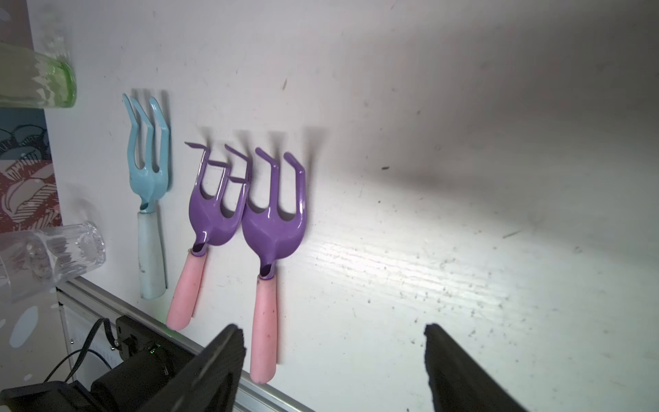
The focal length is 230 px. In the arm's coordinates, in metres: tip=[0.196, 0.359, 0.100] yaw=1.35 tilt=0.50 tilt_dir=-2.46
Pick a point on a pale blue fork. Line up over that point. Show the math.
Pale blue fork: pixel (149, 182)
Spot straight below the gripper: (377, 255)
Offset right in the image ≈ -0.254 m
Offset up in the image ≈ 0.045 m
Image right, in the arm's axes = (cos(yaw), sin(yaw)) = (cos(1.35), sin(1.35)) = (0.219, 0.976)
Image up, in the arm's axes = (-sin(yaw), cos(yaw)) = (-0.976, 0.219)
Move = offset right × image right + offset up × image up = -0.254 × (0.219, 0.976) + 0.045 × (-0.976, 0.219) = (-0.100, -0.238) m
New position = tip + move = (0.196, 0.359) + (-0.100, -0.238) = (0.096, 0.121) m
Distance to move = √((-0.100)² + (-0.238)²) = 0.258 m
Lined up to begin with (within 0.02 m)? 0.258 ≥ 0.02, so no
